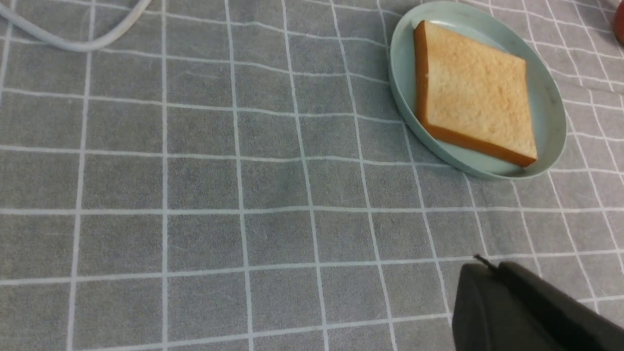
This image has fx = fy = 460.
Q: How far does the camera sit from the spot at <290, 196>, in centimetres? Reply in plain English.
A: About 33 centimetres from the camera.
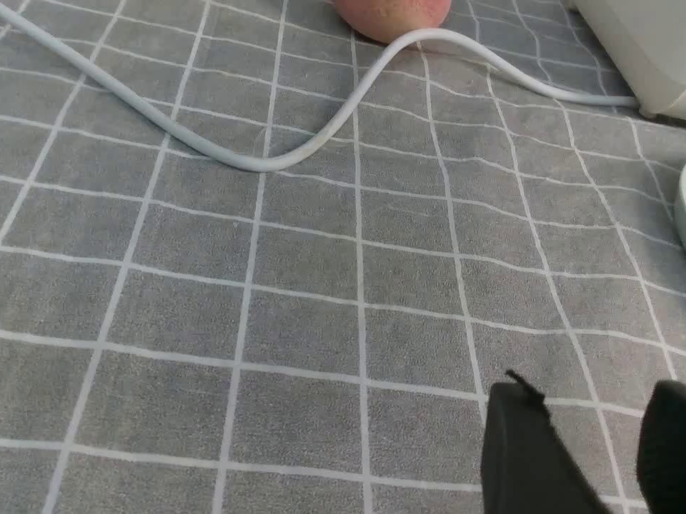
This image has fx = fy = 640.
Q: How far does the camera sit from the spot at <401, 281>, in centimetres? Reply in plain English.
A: About 28 centimetres from the camera.
